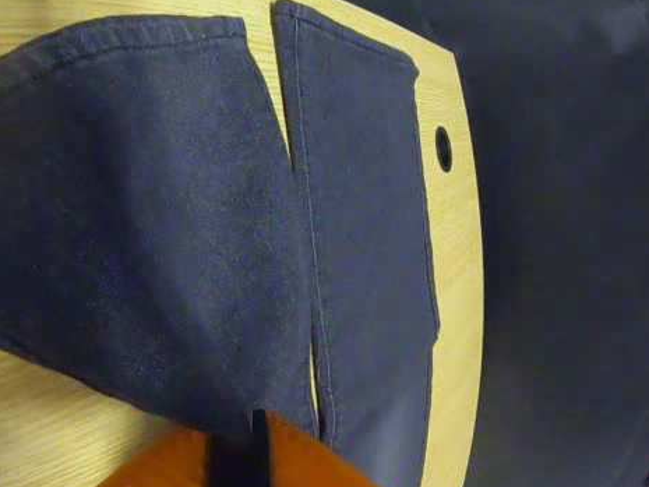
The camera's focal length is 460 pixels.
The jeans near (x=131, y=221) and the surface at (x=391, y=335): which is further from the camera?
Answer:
The surface at (x=391, y=335).
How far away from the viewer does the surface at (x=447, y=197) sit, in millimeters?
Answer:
541 millimeters.
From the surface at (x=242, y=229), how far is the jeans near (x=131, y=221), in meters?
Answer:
0.066 meters.
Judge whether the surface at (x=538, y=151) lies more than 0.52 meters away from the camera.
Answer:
Yep.
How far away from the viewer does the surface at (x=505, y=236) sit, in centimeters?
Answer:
72.1 centimeters.
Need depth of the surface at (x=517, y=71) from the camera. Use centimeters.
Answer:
65.5 centimeters.
